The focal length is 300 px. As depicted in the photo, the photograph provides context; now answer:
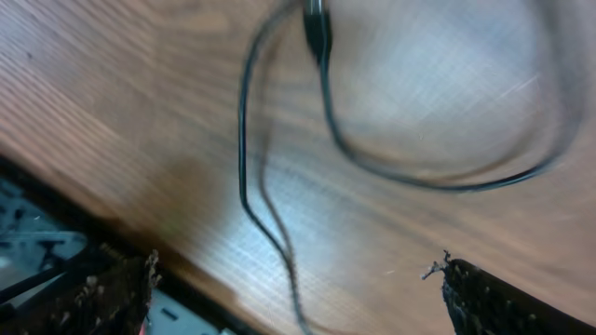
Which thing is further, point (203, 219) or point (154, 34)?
point (203, 219)

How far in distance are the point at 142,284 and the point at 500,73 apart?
225 millimetres

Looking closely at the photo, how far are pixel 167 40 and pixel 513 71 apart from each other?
0.23m

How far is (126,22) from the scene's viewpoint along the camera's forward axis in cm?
21.6

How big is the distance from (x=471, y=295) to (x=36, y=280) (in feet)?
0.85

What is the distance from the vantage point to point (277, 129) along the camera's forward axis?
0.22m

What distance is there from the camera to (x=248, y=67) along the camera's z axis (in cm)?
21.3

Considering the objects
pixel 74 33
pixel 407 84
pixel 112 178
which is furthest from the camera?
pixel 112 178

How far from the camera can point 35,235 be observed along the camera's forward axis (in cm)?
24.2

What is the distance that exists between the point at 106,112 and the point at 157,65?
0.06 m

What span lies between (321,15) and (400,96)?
0.07 meters

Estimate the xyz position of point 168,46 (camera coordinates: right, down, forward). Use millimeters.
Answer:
(-94, -87, 216)

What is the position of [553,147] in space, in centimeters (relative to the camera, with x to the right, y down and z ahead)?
(16.9, -1.4, 19.9)

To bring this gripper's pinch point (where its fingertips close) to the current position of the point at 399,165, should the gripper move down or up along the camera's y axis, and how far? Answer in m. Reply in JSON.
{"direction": "up", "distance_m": 0.036}

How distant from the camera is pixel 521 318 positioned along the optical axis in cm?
6.4

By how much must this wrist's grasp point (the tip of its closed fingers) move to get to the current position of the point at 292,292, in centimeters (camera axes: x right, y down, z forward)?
(-0.4, 7.3, 16.3)

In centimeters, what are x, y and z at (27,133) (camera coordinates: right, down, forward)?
(-22.9, -2.9, 25.3)

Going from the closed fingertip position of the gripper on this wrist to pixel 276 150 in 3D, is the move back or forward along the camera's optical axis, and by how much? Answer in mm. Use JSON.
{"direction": "forward", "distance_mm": 131}

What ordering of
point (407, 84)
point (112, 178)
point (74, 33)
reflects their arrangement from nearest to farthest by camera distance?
1. point (407, 84)
2. point (74, 33)
3. point (112, 178)

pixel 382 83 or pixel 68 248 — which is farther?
pixel 68 248

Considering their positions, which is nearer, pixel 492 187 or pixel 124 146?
pixel 492 187

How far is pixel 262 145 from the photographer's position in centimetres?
22.7

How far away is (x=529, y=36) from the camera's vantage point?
184 millimetres

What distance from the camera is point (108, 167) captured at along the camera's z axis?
0.821ft

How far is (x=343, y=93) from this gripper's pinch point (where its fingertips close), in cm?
14.5

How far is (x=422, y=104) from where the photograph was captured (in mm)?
203

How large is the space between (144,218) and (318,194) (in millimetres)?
152
